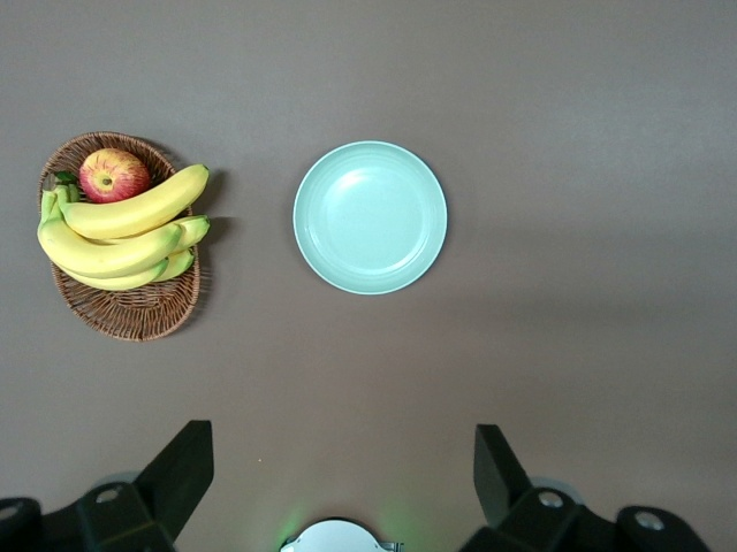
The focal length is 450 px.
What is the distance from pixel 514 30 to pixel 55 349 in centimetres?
77.6

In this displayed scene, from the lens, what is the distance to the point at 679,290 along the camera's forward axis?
609mm

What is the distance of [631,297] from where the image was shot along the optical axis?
2.012 feet

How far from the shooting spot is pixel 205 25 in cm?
54.9

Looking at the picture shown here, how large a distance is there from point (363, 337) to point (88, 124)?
46.6cm

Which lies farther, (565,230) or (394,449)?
(394,449)

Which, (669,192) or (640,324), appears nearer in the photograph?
(669,192)

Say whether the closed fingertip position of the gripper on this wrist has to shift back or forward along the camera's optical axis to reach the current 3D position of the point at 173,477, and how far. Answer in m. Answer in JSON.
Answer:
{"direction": "back", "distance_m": 0.044}

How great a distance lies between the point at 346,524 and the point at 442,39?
718 millimetres

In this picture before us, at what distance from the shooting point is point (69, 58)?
1.850 feet

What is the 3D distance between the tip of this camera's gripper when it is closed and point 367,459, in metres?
0.57

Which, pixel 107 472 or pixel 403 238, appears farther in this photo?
pixel 107 472

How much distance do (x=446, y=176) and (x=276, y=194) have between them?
0.741ft

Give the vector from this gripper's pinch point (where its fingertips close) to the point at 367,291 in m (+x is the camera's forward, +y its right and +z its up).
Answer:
(0.439, 0.005, 0.048)

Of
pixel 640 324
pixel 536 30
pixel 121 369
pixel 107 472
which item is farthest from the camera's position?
pixel 107 472

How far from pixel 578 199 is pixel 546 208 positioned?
43 mm

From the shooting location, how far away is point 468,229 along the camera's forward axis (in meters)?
0.60

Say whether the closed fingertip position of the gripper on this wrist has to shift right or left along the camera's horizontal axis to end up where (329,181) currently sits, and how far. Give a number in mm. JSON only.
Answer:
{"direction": "left", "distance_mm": 45}

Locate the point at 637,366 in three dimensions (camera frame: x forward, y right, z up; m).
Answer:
(0.637, 0.381, -0.123)

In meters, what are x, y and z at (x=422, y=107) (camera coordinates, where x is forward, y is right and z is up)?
(0.564, 0.063, 0.220)

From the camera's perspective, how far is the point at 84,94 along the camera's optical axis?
1.884ft

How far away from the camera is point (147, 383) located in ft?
2.21

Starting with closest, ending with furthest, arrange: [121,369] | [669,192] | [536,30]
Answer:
[536,30], [669,192], [121,369]

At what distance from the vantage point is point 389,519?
2.344 ft

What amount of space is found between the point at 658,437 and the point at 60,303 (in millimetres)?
907

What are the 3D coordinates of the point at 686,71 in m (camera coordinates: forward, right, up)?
(0.544, 0.387, 0.257)

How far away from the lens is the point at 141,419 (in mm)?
687
